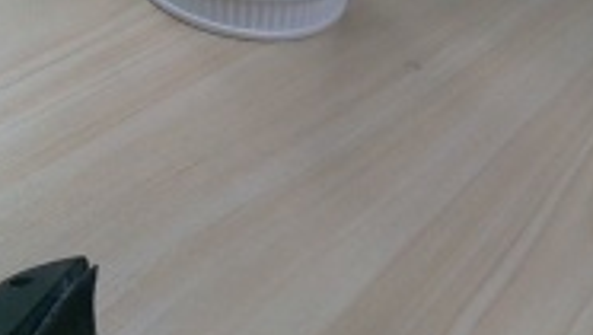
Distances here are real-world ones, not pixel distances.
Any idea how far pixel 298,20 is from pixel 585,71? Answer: About 0.113 m.
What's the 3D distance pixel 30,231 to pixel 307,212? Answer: About 0.069 m.
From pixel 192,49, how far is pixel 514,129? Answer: About 0.107 m.
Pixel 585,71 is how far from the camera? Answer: About 0.265 m.
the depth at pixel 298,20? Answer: About 0.233 m.
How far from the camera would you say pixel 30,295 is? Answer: About 0.082 m.
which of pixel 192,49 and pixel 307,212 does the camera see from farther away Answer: Pixel 192,49.
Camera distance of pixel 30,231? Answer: About 0.158 m.
